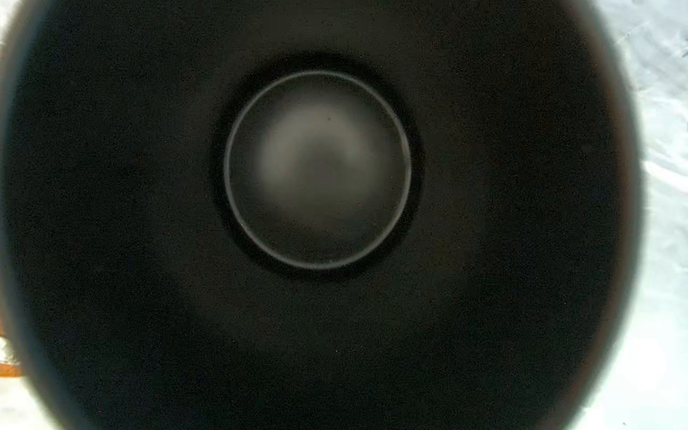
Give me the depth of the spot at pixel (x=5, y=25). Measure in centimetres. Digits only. 14.0
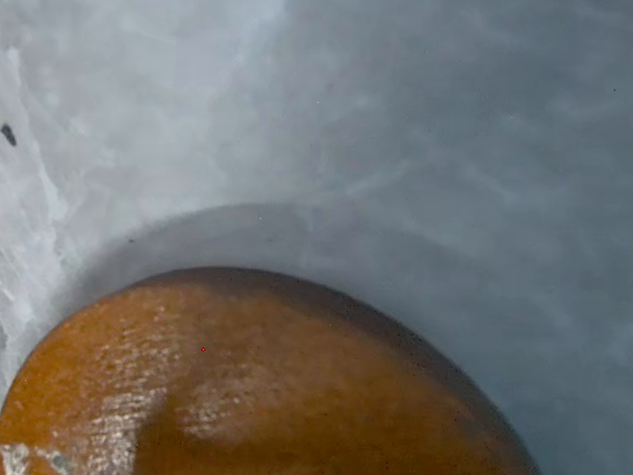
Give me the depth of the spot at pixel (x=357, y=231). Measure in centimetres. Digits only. 9.0
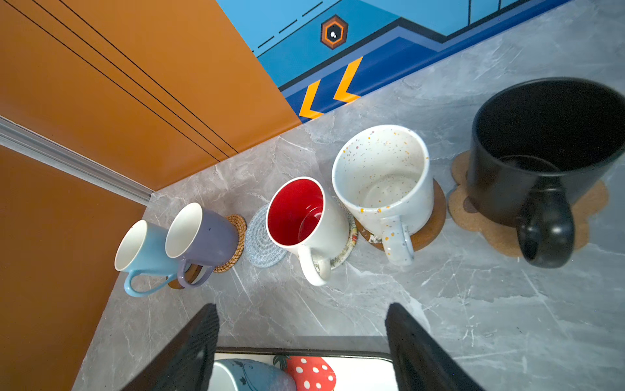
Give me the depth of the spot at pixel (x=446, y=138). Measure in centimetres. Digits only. 29.7
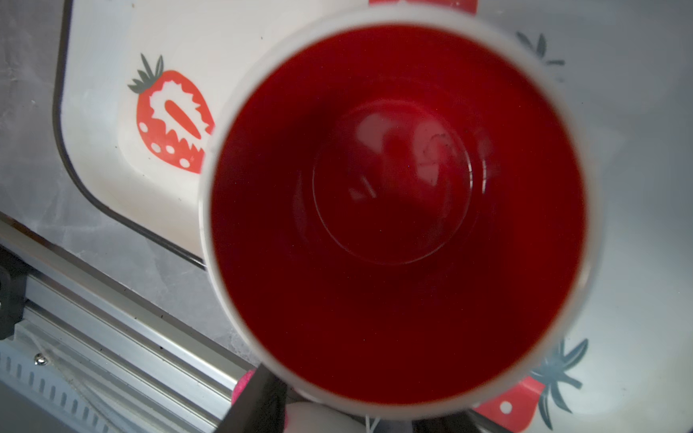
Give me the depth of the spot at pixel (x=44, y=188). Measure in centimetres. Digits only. 18.5
